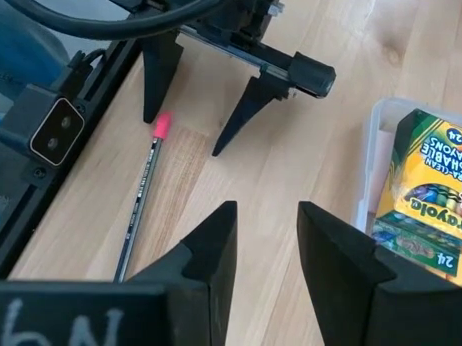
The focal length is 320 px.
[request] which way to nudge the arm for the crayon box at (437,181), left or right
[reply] Looks like right.
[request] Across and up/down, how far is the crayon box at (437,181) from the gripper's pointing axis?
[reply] Go 5.7 inches right and 1.6 inches down.
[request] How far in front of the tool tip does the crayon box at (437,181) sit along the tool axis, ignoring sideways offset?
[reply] The crayon box at (437,181): 5.2 inches.
